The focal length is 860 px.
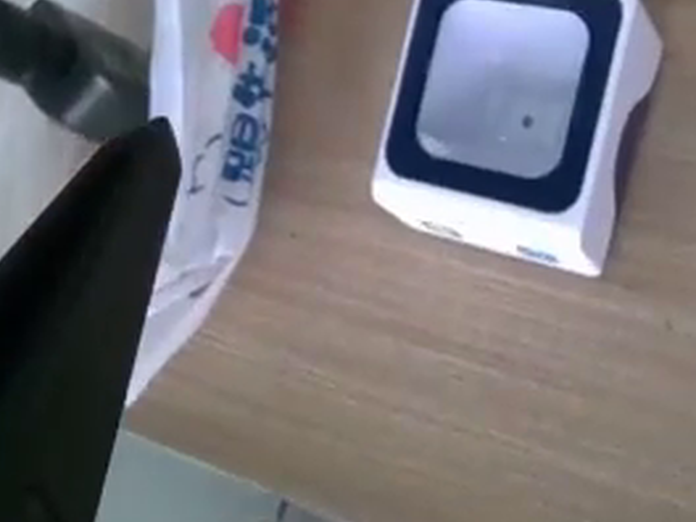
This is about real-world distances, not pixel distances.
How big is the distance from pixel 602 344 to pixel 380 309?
0.106 metres

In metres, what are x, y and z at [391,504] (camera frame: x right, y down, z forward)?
(0.021, 0.109, 0.398)

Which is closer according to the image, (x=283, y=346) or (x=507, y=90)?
(x=507, y=90)

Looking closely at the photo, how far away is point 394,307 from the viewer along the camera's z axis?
41.3 centimetres

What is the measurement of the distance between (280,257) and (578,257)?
160 mm

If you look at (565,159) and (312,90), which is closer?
(565,159)

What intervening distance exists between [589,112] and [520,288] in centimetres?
9.4

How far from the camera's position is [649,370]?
35.7 cm

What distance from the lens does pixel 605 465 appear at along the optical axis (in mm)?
359

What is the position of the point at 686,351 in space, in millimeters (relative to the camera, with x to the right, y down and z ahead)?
(142, 38, 352)

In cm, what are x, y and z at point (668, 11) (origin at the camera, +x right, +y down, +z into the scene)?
(14.9, -11.5, 37.8)

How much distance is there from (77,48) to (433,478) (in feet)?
0.818

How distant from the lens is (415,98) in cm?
35.7

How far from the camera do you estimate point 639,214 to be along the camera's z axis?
36.9cm

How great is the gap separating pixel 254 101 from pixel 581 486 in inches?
9.15

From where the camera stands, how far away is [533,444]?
0.374 metres

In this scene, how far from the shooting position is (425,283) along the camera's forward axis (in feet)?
1.338

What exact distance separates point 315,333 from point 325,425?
0.145 feet

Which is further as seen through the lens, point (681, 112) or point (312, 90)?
point (312, 90)

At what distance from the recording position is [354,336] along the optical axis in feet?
1.377

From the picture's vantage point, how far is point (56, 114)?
0.397 m
